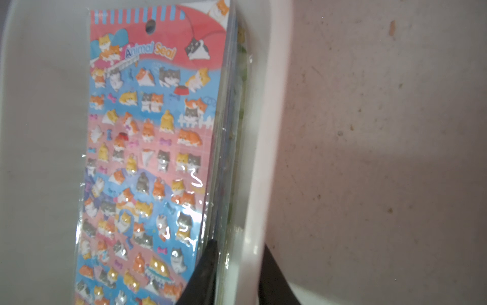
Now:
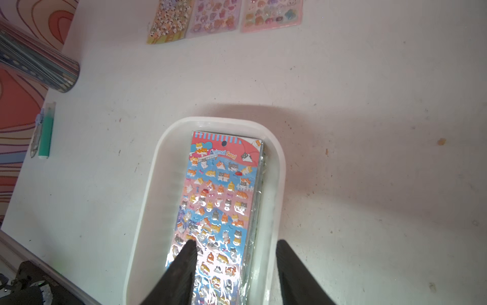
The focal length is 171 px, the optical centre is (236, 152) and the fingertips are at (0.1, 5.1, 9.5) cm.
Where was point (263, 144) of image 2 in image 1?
[235, 11]
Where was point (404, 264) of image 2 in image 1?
out of view
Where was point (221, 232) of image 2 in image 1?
[153, 216]
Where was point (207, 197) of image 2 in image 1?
[126, 148]
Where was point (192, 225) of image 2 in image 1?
[107, 203]
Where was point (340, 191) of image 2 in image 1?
[420, 118]
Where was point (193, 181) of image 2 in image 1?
[101, 118]
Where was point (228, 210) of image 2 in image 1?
[163, 172]
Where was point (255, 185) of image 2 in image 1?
[217, 113]
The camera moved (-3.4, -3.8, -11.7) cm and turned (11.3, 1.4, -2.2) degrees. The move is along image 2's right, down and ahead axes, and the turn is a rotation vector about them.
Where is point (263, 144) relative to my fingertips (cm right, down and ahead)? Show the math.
Same point in image 1: (235, 11)
Lens distortion: small
With the camera's turn undone = (235, 11) rotated by (-11.3, -1.4, 2.2) degrees = (235, 60)
Disparity in y = 60 − 144 = -84 px
Pixels from centre = 60 − 152 = -92 px
Depth = (focal length × move down − pixels from centre × move ahead) / disparity = (171 × (-3.8) − (-92) × (-11.7)) / (-84) = (-649.8 − 1076.4) / (-84) = -1726.2 / (-84) = 20.6 cm
Right of the camera ≈ 3.2 cm
Down from the camera ≈ -0.8 cm
From the fingertips = (right, down, depth) − fingertips = (3.2, -0.8, 20.6) − (0.1, 5.1, 9.5) = (3.1, -5.9, 11.1) cm
Would the fingertips close on that exact spot? no
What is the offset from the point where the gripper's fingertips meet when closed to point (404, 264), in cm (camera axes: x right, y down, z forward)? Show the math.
Same point in image 1: out of view, so can't triangulate
Depth ≈ 17.7 cm
Right of the camera ≈ 17.4 cm
Down from the camera ≈ 10.9 cm
From the fingertips = (right, down, depth) − fingertips = (17.4, 10.9, 17.7) − (0.1, 5.1, 9.5) = (17.3, 5.8, 8.2) cm
Would the fingertips close on that exact spot? no
